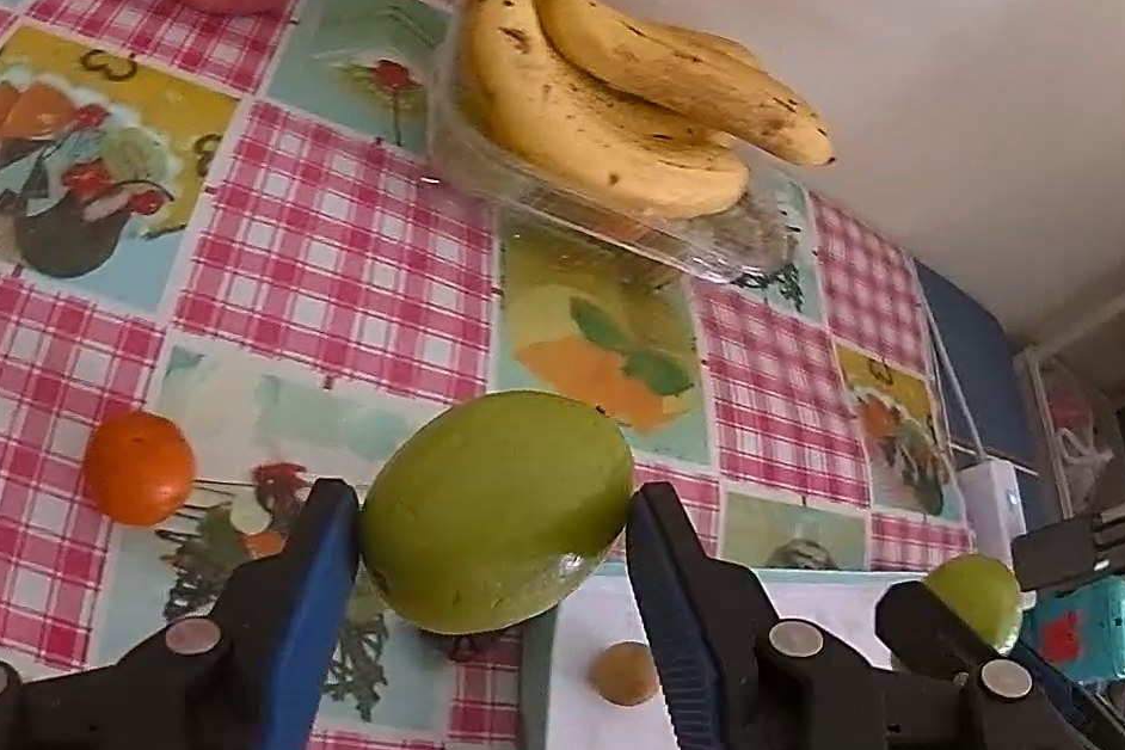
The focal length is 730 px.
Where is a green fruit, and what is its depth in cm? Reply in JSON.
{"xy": [495, 510], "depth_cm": 10.9}
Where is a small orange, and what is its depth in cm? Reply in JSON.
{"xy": [136, 473], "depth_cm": 19.4}
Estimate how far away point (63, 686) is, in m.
0.068
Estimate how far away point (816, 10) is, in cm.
39.0
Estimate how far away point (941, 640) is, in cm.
14.3
